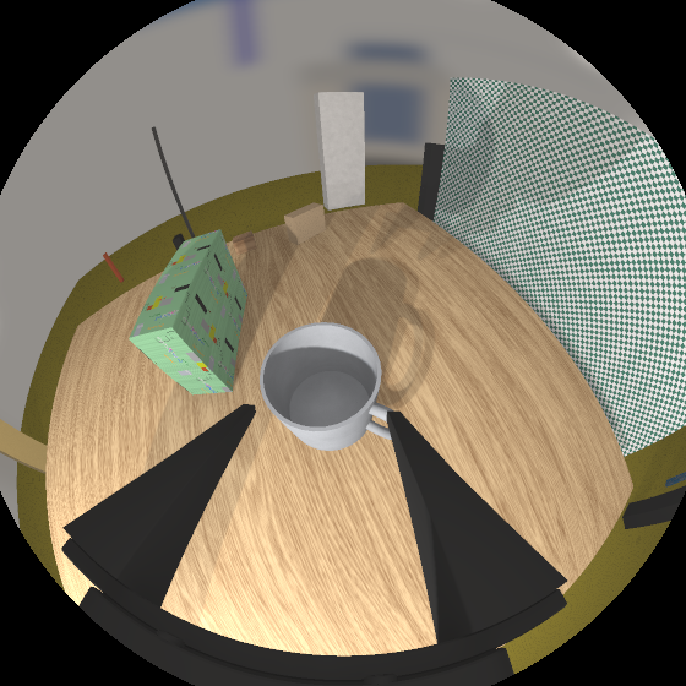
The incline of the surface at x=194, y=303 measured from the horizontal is 90°.
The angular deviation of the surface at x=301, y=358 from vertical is 0°.
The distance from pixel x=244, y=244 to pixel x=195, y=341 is 0.309 m.
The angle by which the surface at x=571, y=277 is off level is 90°.
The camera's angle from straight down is 35°.
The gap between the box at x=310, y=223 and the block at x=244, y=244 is 0.069 m.
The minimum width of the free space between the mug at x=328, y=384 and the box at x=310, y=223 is 0.286 m.
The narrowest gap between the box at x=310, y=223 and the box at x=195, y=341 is 0.154 m.
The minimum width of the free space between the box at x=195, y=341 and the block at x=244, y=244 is 0.135 m.
